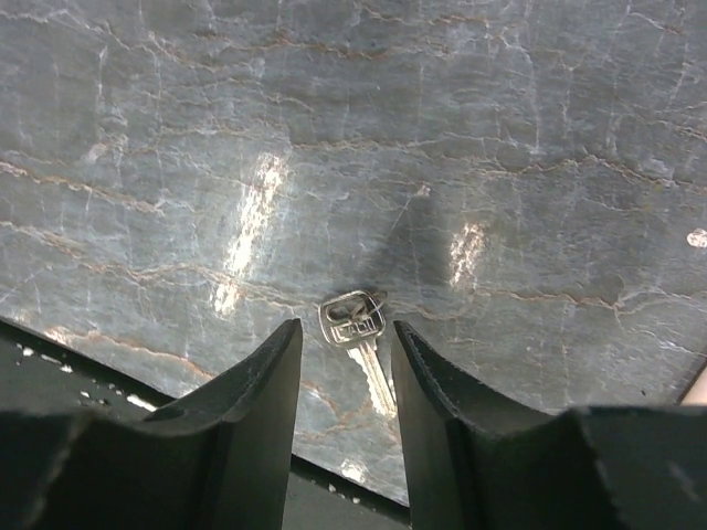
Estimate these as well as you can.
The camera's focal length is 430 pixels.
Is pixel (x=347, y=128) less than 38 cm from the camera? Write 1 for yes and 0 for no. 1
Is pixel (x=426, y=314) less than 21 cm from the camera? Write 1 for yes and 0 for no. 1
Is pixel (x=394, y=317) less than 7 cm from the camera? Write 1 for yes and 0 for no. 0
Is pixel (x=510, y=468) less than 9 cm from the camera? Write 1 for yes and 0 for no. 1
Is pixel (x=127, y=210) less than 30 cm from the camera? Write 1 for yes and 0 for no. 1
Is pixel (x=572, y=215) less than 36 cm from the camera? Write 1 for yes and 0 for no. 1
